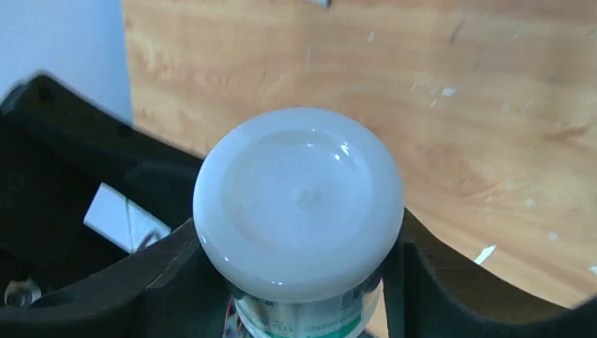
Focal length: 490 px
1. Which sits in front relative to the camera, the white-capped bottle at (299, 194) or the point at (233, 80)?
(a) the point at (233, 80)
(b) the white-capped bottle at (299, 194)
b
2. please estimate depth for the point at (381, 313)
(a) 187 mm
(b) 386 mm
b
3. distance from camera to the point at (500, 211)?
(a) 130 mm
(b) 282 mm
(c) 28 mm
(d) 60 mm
b
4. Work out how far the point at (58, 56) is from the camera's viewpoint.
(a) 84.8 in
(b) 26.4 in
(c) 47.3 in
b
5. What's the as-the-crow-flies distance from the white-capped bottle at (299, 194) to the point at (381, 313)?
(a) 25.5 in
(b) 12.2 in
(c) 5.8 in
b
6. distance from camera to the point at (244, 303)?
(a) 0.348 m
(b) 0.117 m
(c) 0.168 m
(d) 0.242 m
b
